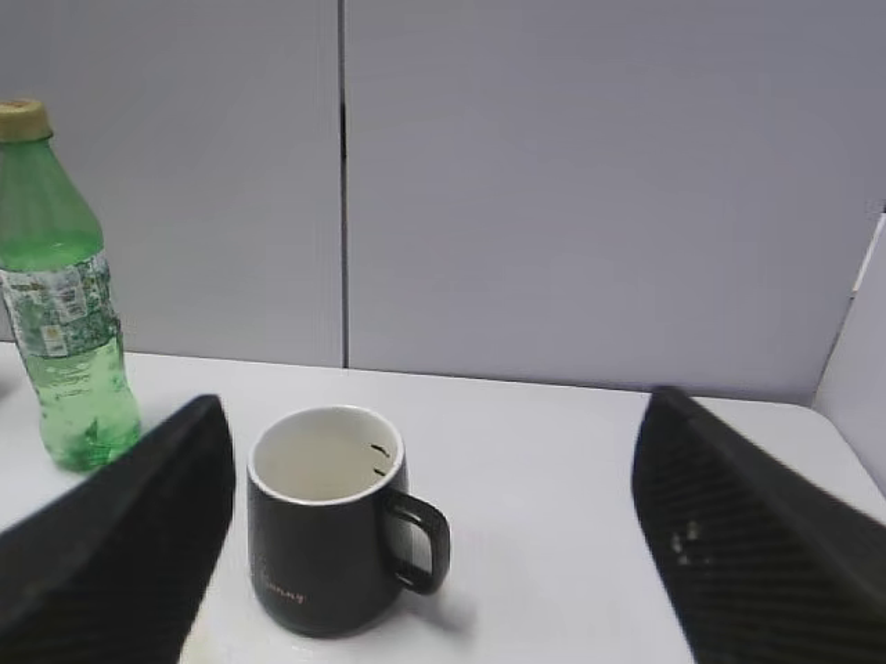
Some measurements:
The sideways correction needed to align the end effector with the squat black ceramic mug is 46 mm to the left.
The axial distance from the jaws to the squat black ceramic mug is 148 mm.
